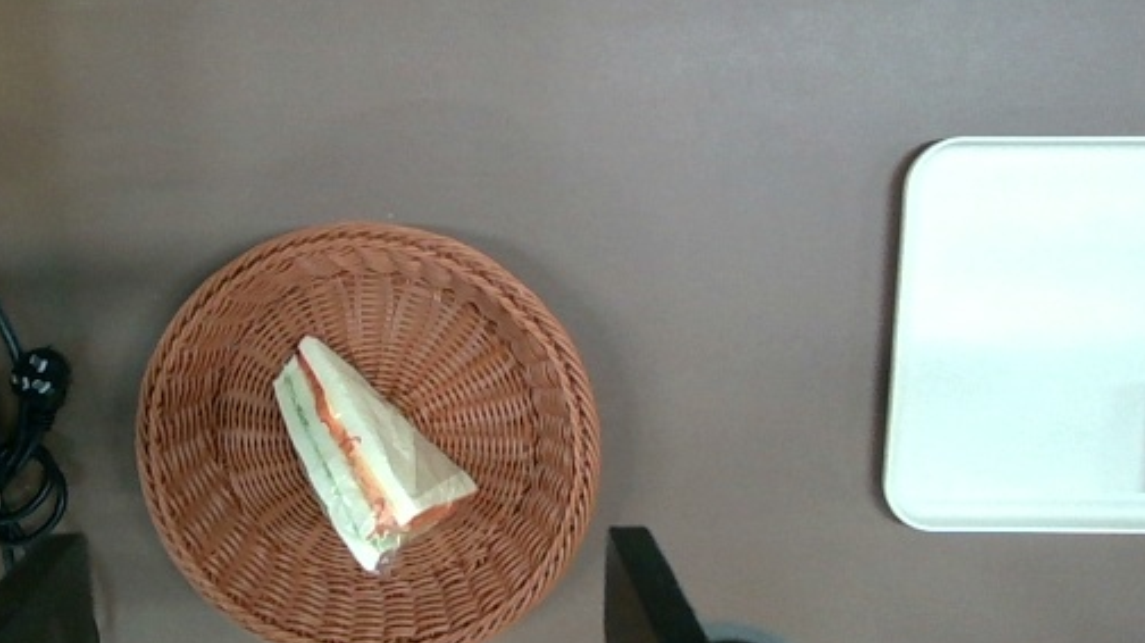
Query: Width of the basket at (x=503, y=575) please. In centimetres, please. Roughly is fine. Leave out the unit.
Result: 29
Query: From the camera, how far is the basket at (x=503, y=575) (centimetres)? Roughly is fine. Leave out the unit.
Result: 58
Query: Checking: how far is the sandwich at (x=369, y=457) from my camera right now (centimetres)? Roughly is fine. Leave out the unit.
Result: 51
